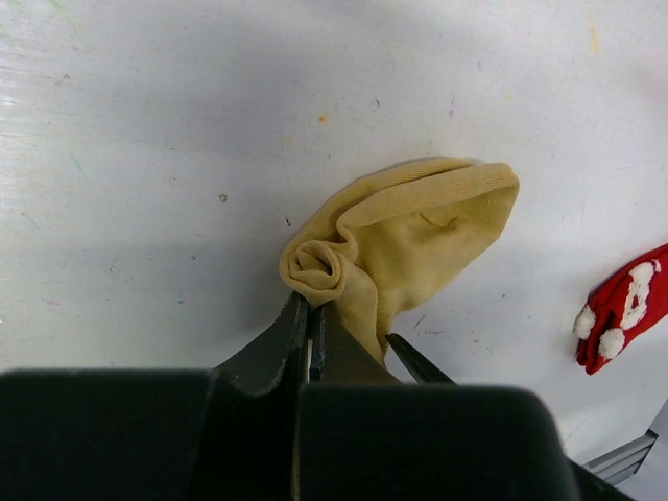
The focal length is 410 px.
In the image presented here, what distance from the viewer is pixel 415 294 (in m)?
0.176

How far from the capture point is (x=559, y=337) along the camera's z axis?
0.297 metres

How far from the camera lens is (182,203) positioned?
0.426ft

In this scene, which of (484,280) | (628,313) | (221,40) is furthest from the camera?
(628,313)

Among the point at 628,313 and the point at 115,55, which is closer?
the point at 115,55

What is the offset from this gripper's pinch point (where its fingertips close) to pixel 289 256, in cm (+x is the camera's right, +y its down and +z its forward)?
(-1.0, -1.7, 0.1)

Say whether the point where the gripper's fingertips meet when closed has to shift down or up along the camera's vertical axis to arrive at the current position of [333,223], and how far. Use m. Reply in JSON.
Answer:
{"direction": "up", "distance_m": 0.029}

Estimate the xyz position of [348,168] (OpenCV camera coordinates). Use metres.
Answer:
(0.006, -0.032, 0.153)

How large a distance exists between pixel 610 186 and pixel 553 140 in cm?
7.3

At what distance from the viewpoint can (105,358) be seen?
0.139 meters

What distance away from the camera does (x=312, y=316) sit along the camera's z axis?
0.123 metres

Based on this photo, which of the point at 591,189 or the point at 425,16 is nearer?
the point at 425,16

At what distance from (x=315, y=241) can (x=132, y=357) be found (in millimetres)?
77

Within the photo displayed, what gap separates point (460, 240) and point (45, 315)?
0.153 metres

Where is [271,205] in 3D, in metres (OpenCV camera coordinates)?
(-0.021, -0.017, 0.145)

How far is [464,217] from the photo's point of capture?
0.174 m

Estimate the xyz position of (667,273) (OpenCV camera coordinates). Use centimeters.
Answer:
(25.9, 1.6, 31.2)

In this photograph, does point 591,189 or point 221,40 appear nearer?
point 221,40

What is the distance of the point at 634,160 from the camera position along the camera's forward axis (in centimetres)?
24.5

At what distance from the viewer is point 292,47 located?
0.126 m

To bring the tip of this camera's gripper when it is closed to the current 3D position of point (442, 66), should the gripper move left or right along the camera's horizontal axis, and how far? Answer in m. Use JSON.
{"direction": "right", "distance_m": 0.047}

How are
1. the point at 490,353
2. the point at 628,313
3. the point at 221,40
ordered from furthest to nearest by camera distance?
the point at 628,313 → the point at 490,353 → the point at 221,40

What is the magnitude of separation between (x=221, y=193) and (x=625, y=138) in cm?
23.0

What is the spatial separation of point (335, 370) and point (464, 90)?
0.133 meters

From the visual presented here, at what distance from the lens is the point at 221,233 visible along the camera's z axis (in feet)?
0.460

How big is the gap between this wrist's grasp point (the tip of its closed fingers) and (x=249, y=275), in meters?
0.027

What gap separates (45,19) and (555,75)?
0.633 ft
